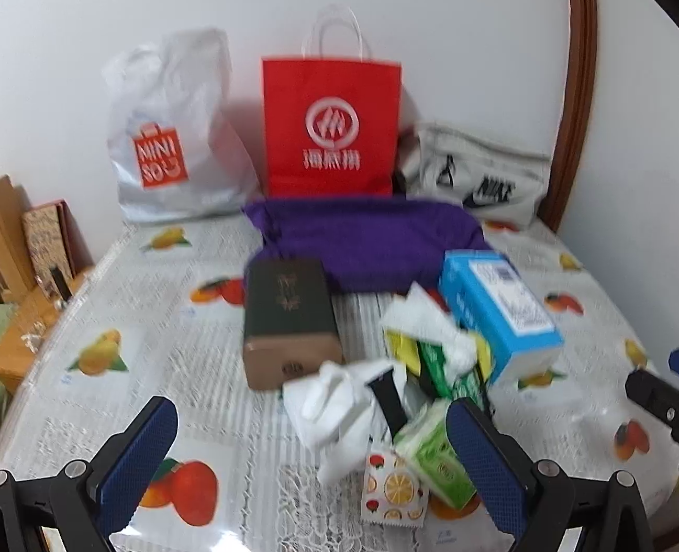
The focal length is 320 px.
Of the dark tin box at <289, 321> and the spot at pixel <549, 234>, the lower depth value goes to the dark tin box at <289, 321>.
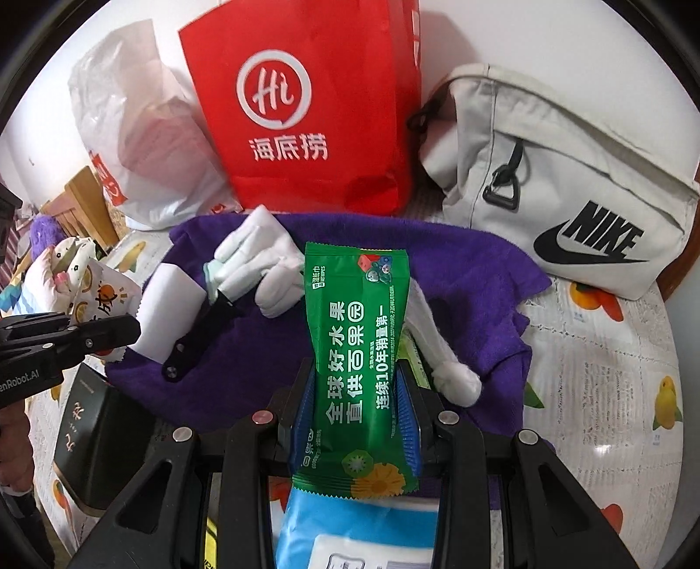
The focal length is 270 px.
Of the spot at pixel <530, 184> and the green wipes packet at <358, 350>, the lower depth value goes to the green wipes packet at <358, 350>.
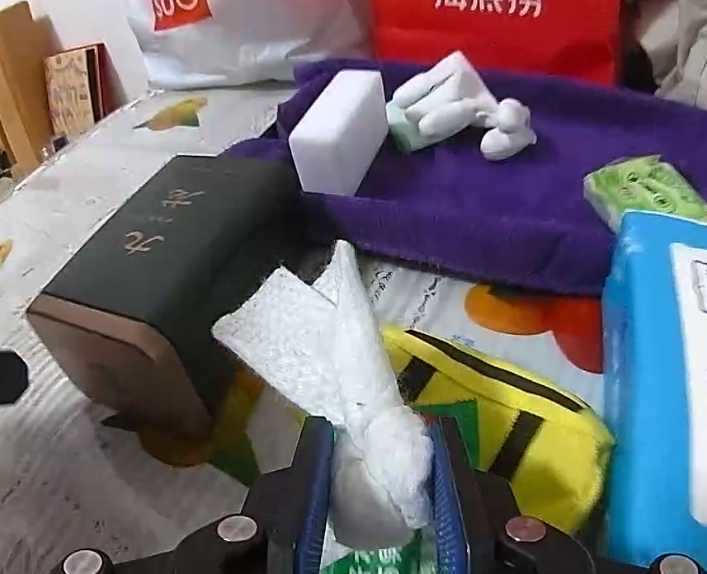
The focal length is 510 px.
Of the white tissue at <347, 369> and the spot at pixel <498, 443>, the lower depth value goes to the white tissue at <347, 369>.
